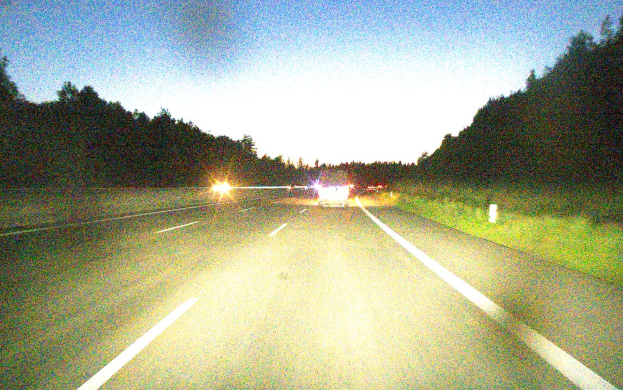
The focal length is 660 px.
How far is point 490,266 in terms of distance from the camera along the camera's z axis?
13473 millimetres

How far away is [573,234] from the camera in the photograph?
14.8 metres

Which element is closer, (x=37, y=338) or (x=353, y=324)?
(x=37, y=338)

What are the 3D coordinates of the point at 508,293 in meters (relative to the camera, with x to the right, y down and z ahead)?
(3.00, 1.43, 9.97)

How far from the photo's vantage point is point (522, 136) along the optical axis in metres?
52.9

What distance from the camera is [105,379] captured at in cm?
535

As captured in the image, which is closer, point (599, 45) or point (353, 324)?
point (353, 324)

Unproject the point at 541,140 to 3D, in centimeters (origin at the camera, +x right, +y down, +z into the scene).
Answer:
(1610, -362, 4543)

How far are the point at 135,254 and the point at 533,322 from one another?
9628 millimetres

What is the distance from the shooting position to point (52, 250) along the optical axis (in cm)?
1527

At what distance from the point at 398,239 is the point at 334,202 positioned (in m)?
22.2

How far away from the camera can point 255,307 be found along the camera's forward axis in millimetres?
8562

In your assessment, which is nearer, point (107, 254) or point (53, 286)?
point (53, 286)

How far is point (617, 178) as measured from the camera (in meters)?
22.3

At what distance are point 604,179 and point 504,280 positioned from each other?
14540mm

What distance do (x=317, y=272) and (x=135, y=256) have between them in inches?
177

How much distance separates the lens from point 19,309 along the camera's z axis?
26.9ft

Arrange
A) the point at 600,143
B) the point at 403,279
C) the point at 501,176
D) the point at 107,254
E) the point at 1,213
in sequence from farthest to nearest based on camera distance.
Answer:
1. the point at 501,176
2. the point at 600,143
3. the point at 1,213
4. the point at 107,254
5. the point at 403,279

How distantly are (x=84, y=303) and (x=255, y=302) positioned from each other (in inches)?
86.6

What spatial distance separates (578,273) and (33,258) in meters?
10.8

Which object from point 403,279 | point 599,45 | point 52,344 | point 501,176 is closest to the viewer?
point 52,344

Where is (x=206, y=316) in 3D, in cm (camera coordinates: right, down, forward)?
(-124, 137, 792)

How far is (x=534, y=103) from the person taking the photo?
7538cm
